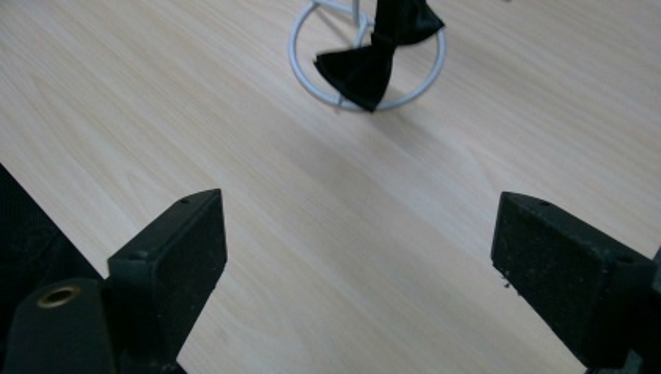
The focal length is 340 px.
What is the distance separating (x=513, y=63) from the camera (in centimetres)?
28.9

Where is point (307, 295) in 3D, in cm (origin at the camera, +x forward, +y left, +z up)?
(24.2, 1.6, -7.8)

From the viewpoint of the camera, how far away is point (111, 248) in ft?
0.852

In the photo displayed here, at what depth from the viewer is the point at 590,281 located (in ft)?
0.213

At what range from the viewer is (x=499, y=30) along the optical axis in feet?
0.984

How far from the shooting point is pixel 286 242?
25.4cm

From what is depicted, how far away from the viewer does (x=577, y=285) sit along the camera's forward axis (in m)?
0.068

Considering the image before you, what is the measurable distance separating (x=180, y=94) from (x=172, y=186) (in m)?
0.086

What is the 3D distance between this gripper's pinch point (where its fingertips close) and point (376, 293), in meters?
0.146

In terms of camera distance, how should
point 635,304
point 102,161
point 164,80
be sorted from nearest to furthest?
point 635,304, point 102,161, point 164,80

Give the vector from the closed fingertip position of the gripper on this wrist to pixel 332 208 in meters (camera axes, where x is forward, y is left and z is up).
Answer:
(0.147, 0.007, -0.010)

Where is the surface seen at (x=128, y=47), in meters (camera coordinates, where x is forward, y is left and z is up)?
(0.319, 0.191, 0.132)

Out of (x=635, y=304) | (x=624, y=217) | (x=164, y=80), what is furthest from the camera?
(x=164, y=80)

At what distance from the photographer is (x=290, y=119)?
0.933 ft

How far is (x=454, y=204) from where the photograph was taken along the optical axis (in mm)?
255

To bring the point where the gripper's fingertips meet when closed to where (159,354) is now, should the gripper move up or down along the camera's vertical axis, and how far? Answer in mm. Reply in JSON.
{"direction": "down", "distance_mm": 26}

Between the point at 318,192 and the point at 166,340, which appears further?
the point at 318,192

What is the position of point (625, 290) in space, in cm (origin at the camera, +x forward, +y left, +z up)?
(6.2, -5.4, -1.9)

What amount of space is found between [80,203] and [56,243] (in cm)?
6.5

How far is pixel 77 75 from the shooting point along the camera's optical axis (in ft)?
1.025

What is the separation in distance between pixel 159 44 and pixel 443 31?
0.861 feet

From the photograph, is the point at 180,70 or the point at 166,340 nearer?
the point at 166,340

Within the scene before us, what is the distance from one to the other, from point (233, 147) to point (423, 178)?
155 millimetres

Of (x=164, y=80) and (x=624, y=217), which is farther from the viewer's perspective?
(x=164, y=80)

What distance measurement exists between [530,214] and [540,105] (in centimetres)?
24.2

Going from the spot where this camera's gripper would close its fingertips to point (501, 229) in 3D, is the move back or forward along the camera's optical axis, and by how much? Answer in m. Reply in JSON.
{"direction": "back", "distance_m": 0.019}

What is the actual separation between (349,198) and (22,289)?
0.292 metres
